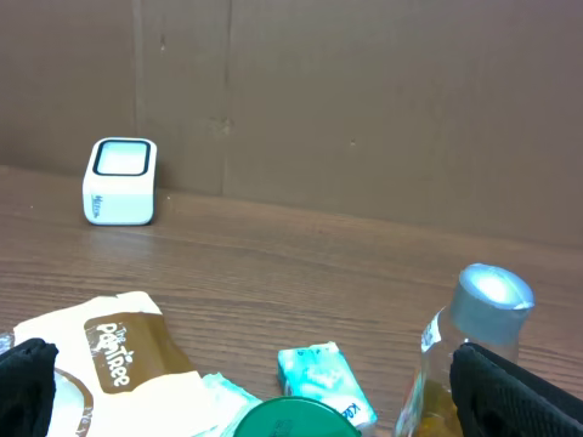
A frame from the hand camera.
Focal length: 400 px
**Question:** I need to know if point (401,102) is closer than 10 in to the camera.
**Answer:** No

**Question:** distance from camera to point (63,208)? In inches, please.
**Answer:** 21.4 in

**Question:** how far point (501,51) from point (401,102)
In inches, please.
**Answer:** 5.2 in

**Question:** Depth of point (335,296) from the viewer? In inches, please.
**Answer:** 17.0 in

